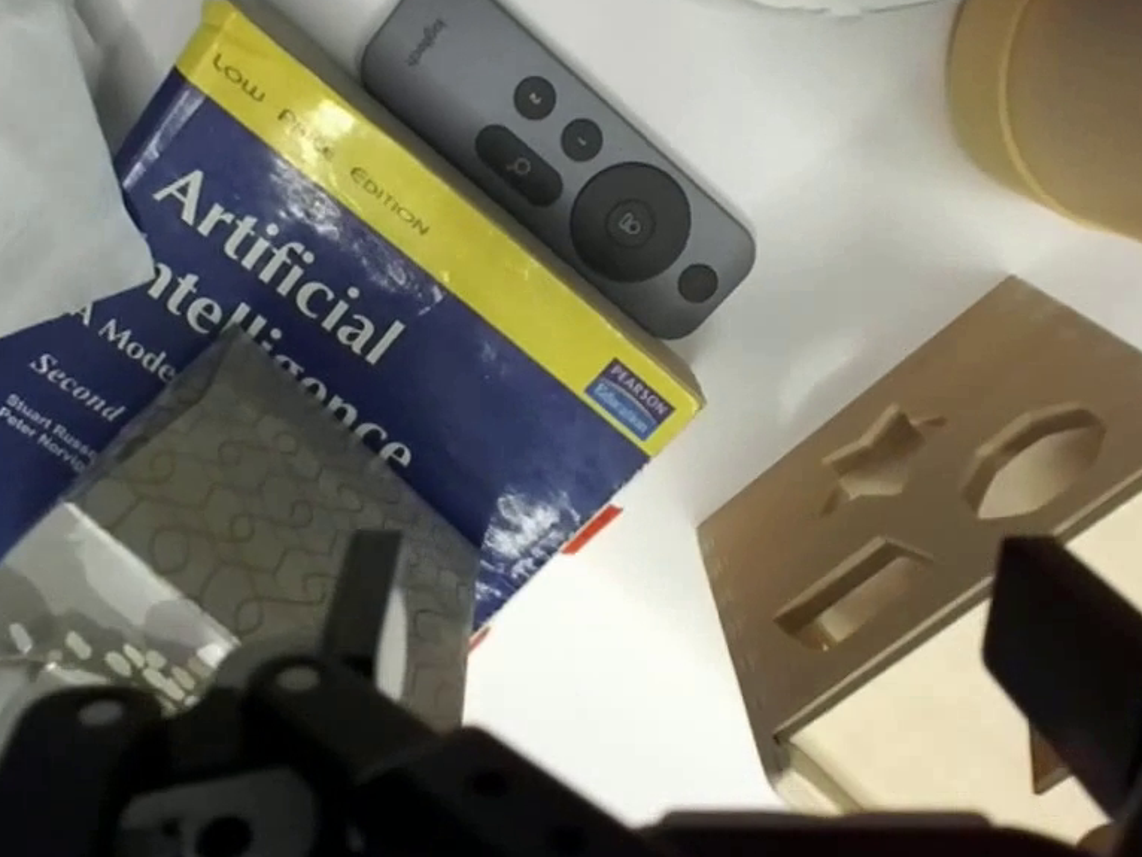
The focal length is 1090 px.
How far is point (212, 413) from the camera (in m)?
0.282
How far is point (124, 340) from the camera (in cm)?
34.0
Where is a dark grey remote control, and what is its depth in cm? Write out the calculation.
Location: (450, 51)
Endpoints: (392, 9), (719, 305)
Size in pixels = √((719 − 392)² + (305 − 9)²) = 441 px
Actual size ≈ 14.1 cm
Depth = focal length × actual size ÷ size in pixels = 1090 × 14.1 ÷ 441 = 34.9 cm
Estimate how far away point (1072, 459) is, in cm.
28.5
